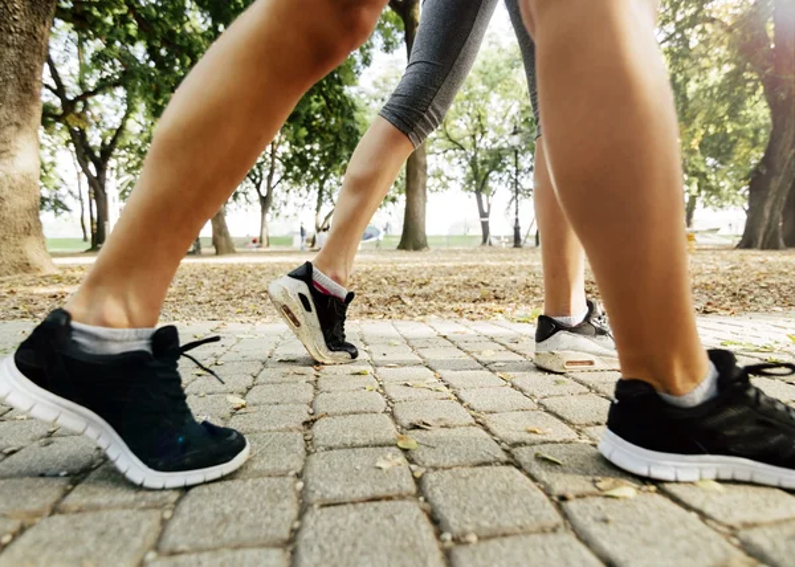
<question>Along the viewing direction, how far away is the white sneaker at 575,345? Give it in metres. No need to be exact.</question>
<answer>1.7</answer>
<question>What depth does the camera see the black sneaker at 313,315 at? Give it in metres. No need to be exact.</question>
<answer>1.8</answer>
